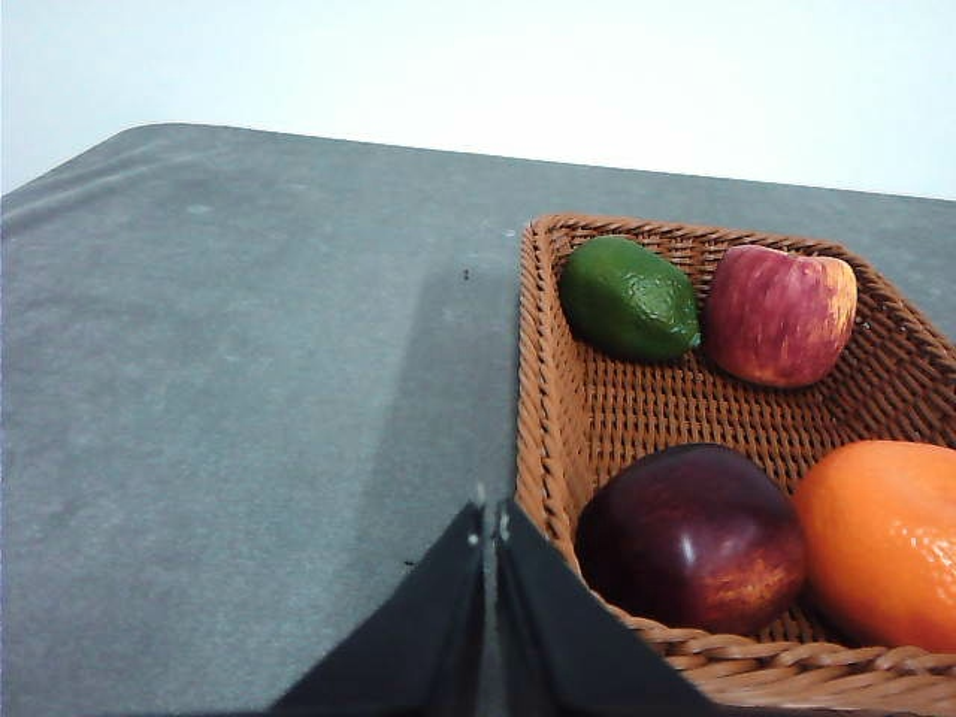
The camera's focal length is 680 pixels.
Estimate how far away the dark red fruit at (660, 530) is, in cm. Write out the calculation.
Actual size ≈ 6.7 cm
Edge pixels: (580, 519), (804, 551)
Apparent size = √((804 - 580)² + (551 - 519)²) = 226 px
Distance = focal length × actual size / apparent size = 680 × 6.7 / 226 = 20.2 cm
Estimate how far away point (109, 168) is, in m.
0.579
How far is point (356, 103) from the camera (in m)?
0.686
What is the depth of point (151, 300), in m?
0.402
